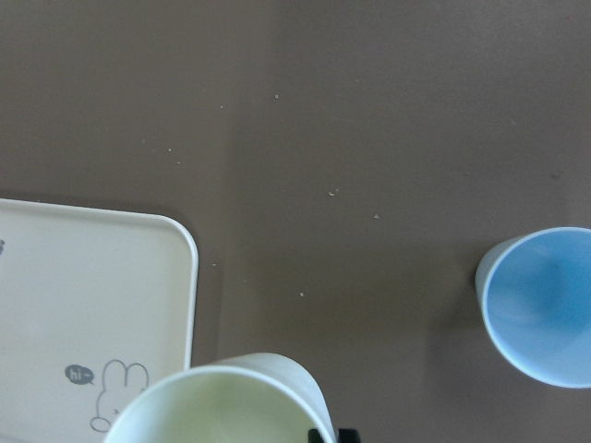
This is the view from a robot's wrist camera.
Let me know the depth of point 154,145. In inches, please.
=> 14in
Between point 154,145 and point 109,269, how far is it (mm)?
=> 109mm
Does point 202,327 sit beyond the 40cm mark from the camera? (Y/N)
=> N
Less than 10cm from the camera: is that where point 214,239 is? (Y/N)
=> N
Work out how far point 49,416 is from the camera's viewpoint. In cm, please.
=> 36cm
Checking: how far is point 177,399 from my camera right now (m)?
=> 0.19m
